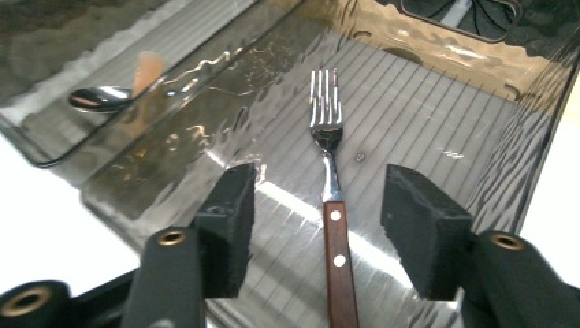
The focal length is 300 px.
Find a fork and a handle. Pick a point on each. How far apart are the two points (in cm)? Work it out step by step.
Fork: pixel (324, 105), depth ≈ 23.8 cm
Handle: pixel (344, 315), depth ≈ 15.8 cm
Gap across the image ≈ 12.7 cm
Depth gap = 23.8 − 15.8 = 8.0 cm
Distance = √(gap across the image² + depth gap²) = √(12.7² + 8.0²) = 15.0 cm
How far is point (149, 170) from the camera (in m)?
0.17
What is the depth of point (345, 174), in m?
0.21
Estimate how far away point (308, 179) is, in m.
0.21
